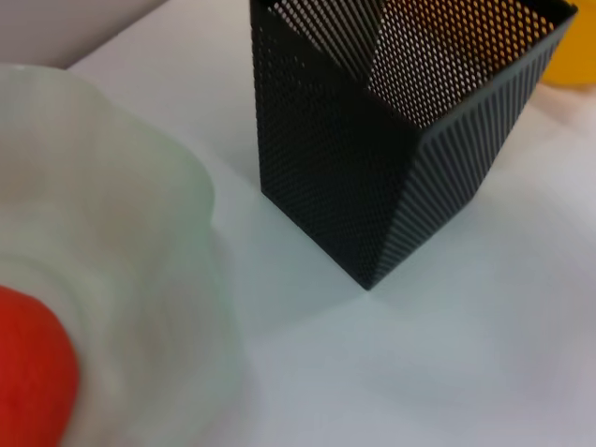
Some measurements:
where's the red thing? it's in the pale white bowl on the left.
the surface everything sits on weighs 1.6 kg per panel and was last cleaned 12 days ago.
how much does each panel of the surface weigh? each panel weighs 1.6 kg.
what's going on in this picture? a black mesh holder stands on a white surface near a pale bowl with something red in it, and there's a bit of something yellow-orange at the top right.
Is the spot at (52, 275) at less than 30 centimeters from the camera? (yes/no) yes
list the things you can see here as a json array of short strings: ["black mesh holder", "pale white bowl", "red object", "yellow-orange object", "white surface"]
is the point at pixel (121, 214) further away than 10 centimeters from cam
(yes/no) yes
